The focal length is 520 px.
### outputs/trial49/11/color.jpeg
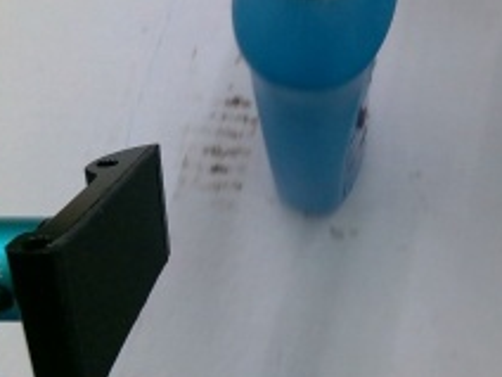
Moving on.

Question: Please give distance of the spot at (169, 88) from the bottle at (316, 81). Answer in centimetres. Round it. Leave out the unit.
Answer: 20

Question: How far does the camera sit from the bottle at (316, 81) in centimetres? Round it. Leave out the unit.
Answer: 15

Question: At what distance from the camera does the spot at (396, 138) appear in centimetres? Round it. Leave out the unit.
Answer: 31

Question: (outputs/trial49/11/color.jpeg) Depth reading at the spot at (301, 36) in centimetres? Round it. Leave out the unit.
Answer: 15

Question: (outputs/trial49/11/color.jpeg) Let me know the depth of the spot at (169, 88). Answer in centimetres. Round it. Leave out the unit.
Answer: 34

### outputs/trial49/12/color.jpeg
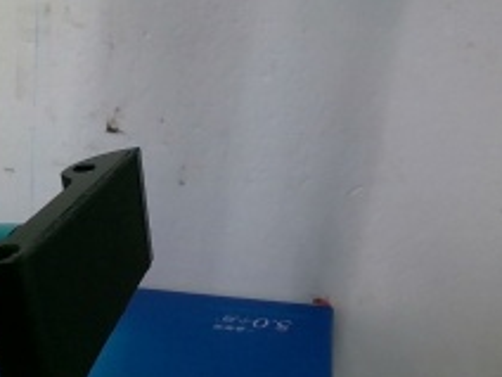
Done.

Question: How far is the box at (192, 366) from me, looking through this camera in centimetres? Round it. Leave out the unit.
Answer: 20

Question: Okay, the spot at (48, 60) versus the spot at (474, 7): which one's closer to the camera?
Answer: spot at (474, 7)

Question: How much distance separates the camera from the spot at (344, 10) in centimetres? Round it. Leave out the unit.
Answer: 24

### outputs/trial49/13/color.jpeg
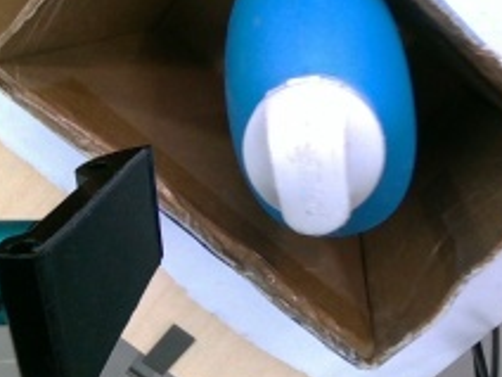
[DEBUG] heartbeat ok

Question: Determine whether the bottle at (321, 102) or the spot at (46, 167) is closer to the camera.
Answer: bottle at (321, 102)

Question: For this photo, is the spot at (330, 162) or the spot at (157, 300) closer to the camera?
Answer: spot at (330, 162)

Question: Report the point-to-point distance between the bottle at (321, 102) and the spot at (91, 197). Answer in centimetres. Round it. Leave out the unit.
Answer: 5

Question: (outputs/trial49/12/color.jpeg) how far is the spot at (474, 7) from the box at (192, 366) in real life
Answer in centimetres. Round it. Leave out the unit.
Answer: 20

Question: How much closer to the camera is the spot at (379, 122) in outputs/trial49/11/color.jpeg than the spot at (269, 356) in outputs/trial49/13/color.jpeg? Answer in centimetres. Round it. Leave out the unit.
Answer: 7

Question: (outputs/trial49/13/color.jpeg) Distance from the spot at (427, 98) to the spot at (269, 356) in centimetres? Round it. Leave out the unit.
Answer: 22

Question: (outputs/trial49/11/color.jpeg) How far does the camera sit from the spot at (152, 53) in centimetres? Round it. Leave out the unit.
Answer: 35

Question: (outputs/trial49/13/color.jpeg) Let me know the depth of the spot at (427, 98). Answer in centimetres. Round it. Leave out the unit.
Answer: 29

